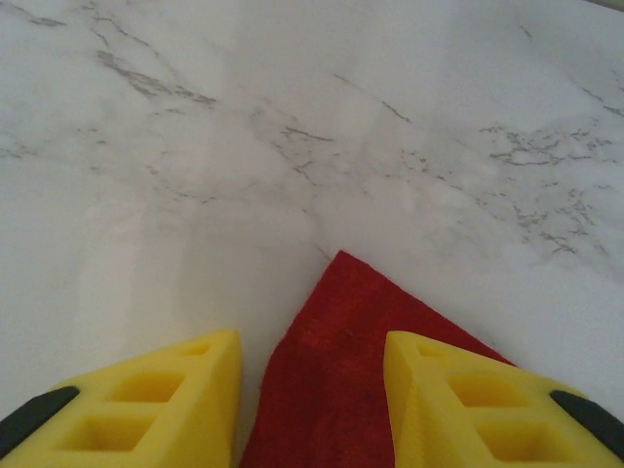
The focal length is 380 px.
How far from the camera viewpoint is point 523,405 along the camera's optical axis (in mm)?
62

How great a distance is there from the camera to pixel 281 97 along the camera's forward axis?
0.332 feet

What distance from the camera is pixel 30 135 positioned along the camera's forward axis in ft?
0.288

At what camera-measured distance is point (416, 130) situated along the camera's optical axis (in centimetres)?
10.9

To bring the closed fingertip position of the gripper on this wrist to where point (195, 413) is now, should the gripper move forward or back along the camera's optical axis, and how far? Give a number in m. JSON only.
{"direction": "back", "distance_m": 0.034}

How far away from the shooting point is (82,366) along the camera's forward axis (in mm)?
87

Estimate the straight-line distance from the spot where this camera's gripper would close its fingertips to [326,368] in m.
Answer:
0.006

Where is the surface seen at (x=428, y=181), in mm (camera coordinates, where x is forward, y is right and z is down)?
(109, 34, -14)

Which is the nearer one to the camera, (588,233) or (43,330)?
(43,330)

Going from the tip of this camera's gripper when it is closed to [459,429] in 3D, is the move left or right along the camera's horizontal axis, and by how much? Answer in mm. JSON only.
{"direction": "right", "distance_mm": 21}

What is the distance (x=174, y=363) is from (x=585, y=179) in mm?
130

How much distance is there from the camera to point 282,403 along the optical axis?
9.5cm

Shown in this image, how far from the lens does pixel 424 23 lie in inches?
4.41

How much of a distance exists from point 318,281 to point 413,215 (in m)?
0.033

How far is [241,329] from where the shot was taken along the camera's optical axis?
95 millimetres

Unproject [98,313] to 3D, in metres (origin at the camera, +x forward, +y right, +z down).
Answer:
(0.088, -0.049, 0.019)

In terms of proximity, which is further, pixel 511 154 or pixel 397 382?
pixel 511 154

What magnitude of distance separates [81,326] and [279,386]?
0.049 m

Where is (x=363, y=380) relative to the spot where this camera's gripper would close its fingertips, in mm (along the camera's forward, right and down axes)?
(3, 13, 9)

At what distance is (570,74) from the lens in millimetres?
122

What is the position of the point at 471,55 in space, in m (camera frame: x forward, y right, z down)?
(0.115, 0.049, -0.054)

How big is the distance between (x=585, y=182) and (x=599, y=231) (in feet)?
0.053

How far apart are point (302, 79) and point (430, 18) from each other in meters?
0.045

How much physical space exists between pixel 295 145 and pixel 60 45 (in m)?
0.061

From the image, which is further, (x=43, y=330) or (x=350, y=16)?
(x=350, y=16)
